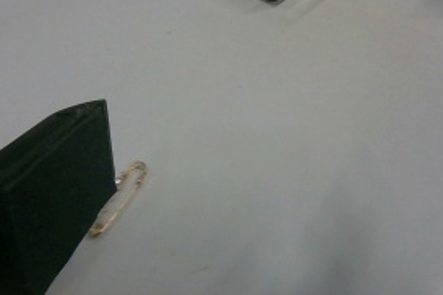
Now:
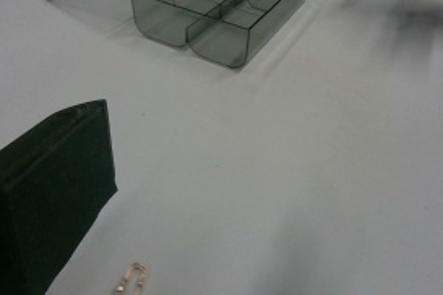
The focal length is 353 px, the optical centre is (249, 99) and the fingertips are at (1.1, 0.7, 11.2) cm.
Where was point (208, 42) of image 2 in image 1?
out of view
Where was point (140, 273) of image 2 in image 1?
[140, 171]
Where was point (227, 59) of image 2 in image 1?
out of view
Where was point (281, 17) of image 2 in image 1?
out of view
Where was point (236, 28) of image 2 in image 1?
out of view
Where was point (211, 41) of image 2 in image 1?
out of view
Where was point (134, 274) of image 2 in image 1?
[134, 172]
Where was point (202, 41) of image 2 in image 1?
out of view
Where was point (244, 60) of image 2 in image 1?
out of view
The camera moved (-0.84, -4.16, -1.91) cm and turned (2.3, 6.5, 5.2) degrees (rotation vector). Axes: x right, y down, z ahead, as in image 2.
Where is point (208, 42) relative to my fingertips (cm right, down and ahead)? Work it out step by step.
Same point in image 1: out of view, so can't triangulate
Estimated depth ≈ 31.2 cm
Right of the camera = (x − centre x) × depth ÷ focal length = (208 − 249) × 31.2 ÷ 353 = -3.6 cm
Down from the camera = (y − centre y) × depth ÷ focal length = (42 − 99) × 31.2 ÷ 353 = -5.0 cm
From the fingertips = (right, down, depth) − fingertips = (-3.6, -5.0, 31.2) − (1.1, 0.7, 11.2) = (-4.7, -5.7, 20.0) cm
Between the fingers? no
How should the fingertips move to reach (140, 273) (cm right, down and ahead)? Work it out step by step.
Same point in image 1: (140, 171)
Lens distortion: small
With the camera's turn undone = (140, 171) rotated by (-2.3, -6.5, -5.2) degrees = (101, 201)
Disparity in y = 201 − 273 = -72 px
Pixels from centre = 201 − 99 = 102 px
Depth = (focal length × move down − pixels from centre × move ahead) ÷ disparity = (353 × (-4.16) − 102 × (-1.91)) ÷ (-72) = (-1468.48 − (-194.82)) ÷ (-72) = -1273.66 ÷ (-72) = 17.7 cm
Right of the camera = (x − centre x) × depth ÷ focal length = (140 − 249) × 17.7 ÷ 353 = -5.5 cm
Down from the camera = (y − centre y) × depth ÷ focal length = (273 − 99) × 17.7 ÷ 353 = 8.7 cm
From the fingertips = (right, down, depth) − fingertips = (-5.5, 8.7, 17.7) − (1.1, 0.7, 11.2) = (-6.6, 8.0, 6.5) cm
Between the fingers? no
